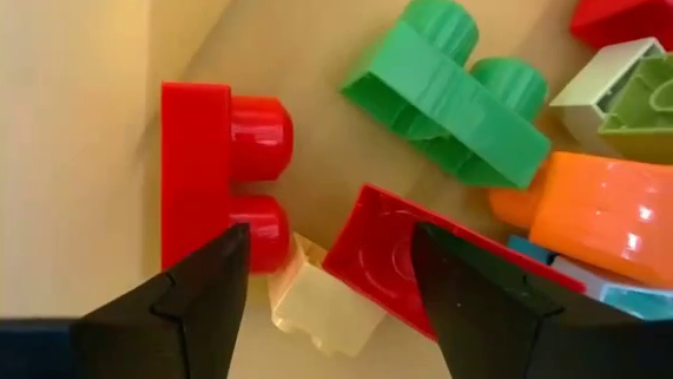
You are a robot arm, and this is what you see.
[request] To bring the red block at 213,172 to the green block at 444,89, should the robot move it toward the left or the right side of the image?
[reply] Right.
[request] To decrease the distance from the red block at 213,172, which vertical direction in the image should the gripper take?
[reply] Up.
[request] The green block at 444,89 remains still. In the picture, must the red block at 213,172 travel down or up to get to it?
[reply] Up.
